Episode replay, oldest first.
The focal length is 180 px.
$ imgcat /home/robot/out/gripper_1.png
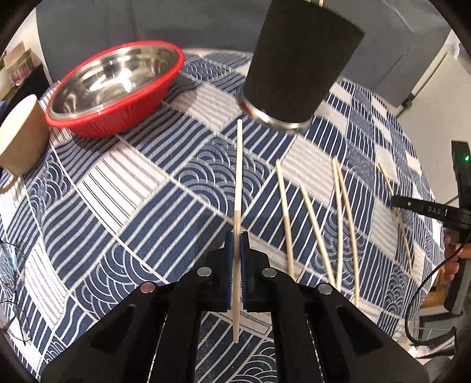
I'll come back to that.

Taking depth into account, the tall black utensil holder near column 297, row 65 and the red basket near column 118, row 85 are 22.8 cm apart.
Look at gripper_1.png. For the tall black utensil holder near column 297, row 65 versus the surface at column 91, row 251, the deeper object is the tall black utensil holder near column 297, row 65.
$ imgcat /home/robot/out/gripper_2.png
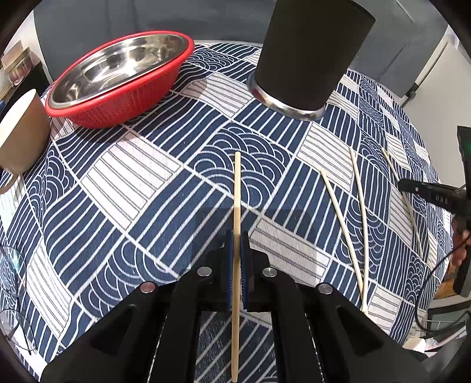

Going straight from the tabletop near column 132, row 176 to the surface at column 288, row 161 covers 14.5 cm.
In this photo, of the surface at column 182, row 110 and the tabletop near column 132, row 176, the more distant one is the surface at column 182, row 110.
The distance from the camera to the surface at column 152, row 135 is 15.7 cm.
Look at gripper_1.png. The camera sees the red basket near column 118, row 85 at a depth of 18.0 cm.
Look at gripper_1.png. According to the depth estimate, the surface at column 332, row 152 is 22.5 cm from the camera.
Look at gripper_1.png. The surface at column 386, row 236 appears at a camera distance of 18.7 cm.
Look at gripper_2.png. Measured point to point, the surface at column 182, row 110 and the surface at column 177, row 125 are 2.3 cm apart.
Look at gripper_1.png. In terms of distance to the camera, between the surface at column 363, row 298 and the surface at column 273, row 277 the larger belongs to the surface at column 363, row 298.
